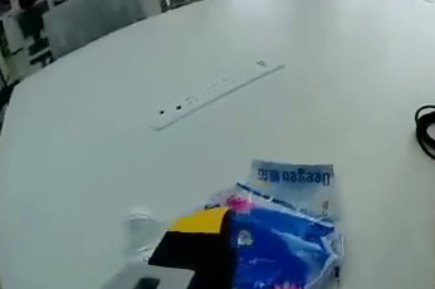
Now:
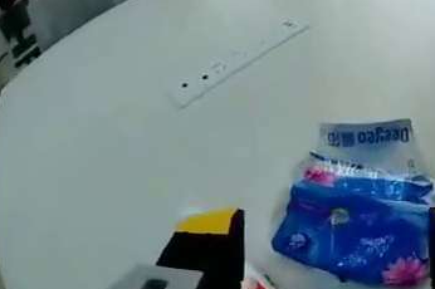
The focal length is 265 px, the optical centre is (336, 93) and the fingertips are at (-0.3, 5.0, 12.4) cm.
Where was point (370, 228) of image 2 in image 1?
[268, 253]
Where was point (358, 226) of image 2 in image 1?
[260, 250]
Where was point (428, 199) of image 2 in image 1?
[324, 238]
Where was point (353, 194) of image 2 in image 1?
[254, 222]
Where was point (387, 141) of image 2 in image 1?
[309, 182]
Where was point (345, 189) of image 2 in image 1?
[253, 217]
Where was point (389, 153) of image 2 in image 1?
[310, 193]
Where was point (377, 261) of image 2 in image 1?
[266, 282]
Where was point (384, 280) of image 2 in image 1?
out of view
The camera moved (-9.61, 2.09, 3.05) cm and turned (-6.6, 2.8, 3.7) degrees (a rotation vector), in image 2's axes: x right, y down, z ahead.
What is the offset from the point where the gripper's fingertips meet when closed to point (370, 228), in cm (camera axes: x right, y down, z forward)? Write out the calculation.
Same point in image 1: (268, 253)
Lens distortion: too large to triangulate
Depth ≈ 19.3 cm
Right of the camera ≈ 2.7 cm
Down from the camera ≈ 10.8 cm
Offset = (right, down, depth) - fingertips = (2.7, 10.8, 19.3) - (-0.3, 5.0, 12.4) = (3.0, 5.8, 6.9) cm
Between the fingers? no
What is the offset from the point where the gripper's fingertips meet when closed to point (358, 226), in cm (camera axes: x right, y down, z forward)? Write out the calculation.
Same point in image 1: (260, 250)
Lens distortion: too large to triangulate
Depth ≈ 19.4 cm
Right of the camera ≈ 1.8 cm
Down from the camera ≈ 10.7 cm
Offset = (right, down, depth) - fingertips = (1.8, 10.7, 19.4) - (-0.3, 5.0, 12.4) = (2.1, 5.7, 7.0) cm
Between the fingers? no
